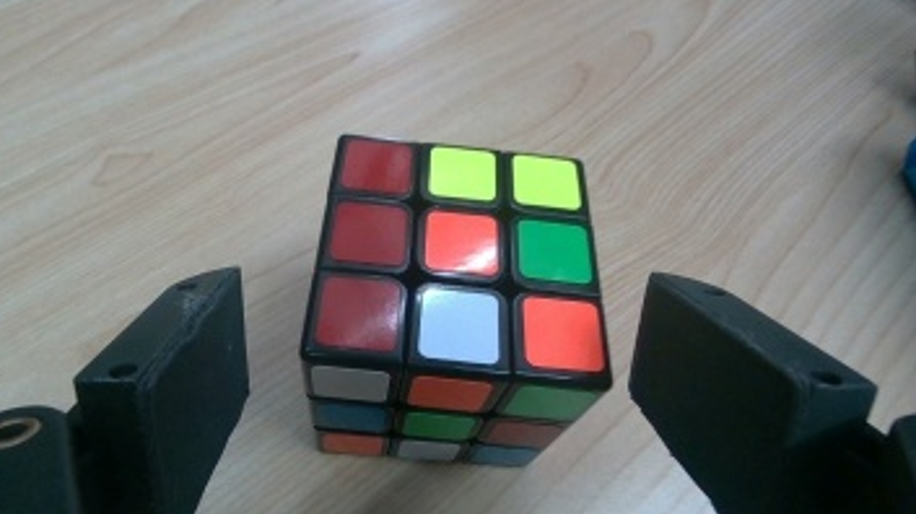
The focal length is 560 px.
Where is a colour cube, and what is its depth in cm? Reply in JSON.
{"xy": [455, 359], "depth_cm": 9.8}
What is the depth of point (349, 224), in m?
0.111
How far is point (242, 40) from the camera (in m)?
0.226
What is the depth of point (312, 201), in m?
0.186
